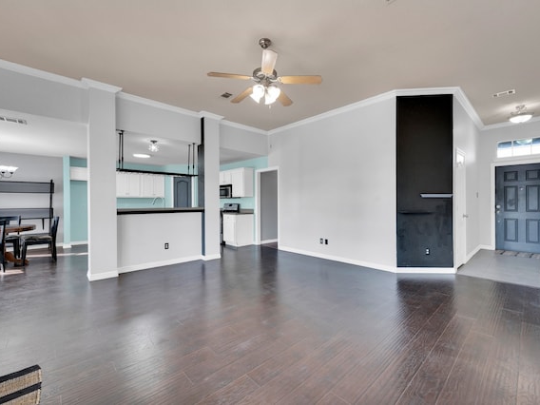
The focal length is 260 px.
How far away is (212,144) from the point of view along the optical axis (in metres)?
5.23

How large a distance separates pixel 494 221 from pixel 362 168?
3.88m

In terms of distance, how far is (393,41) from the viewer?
2789 mm

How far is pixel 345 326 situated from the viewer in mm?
2424

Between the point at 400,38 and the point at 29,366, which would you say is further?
the point at 400,38

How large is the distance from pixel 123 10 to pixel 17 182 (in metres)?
6.64

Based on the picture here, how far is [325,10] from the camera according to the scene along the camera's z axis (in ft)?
7.74

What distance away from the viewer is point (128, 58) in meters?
3.18

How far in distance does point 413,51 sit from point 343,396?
348 centimetres

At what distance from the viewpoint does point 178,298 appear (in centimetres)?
316

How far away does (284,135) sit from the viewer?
6075 millimetres

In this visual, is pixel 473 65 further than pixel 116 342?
Yes

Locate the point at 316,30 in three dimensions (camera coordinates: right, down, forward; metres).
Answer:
(0.47, -1.74, 2.62)

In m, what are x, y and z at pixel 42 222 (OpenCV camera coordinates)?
(-6.04, 0.54, 7.04)

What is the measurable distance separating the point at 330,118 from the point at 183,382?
4746mm

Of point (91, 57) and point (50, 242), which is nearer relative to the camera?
point (91, 57)

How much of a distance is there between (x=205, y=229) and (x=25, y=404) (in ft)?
12.1

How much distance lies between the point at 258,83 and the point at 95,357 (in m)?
3.02

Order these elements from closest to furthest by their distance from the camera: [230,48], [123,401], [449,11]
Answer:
[123,401], [449,11], [230,48]

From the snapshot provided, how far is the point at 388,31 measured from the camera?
264 centimetres

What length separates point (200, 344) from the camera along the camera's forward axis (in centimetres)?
216

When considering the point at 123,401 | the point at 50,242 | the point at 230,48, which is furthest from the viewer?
the point at 50,242

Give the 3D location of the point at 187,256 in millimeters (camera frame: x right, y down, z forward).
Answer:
(-1581, 1035, 5050)
